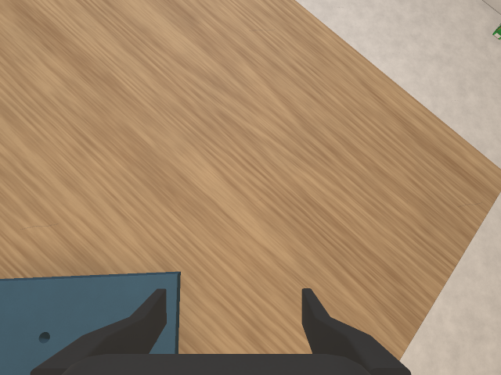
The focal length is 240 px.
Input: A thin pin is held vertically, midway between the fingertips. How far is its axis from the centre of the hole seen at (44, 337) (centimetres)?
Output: about 15.6 cm
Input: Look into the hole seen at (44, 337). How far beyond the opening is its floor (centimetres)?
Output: about 1.0 cm
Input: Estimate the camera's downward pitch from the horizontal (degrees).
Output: about 77 degrees
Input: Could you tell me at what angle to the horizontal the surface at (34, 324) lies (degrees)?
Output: about 0 degrees
